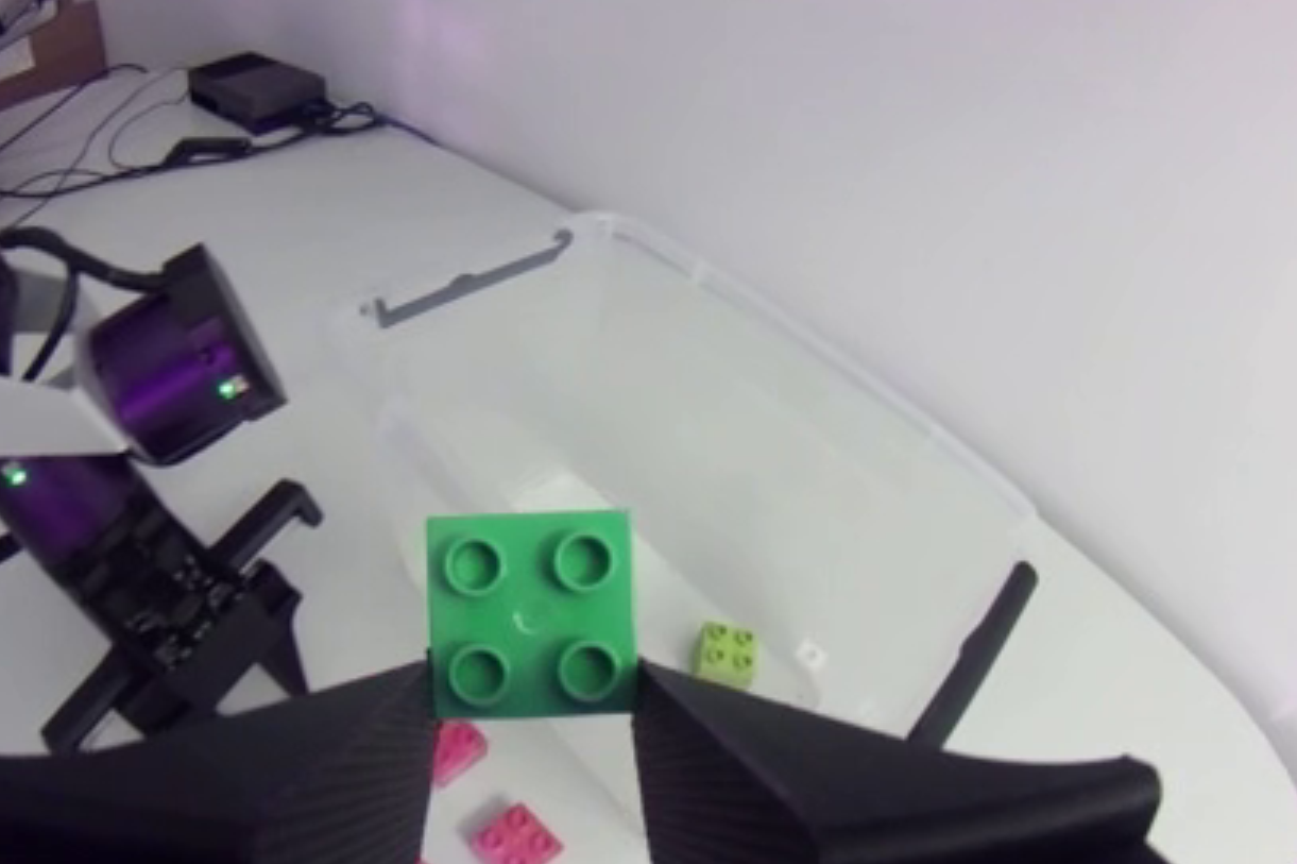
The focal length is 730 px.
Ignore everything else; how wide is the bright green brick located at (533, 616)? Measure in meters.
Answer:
0.029 m
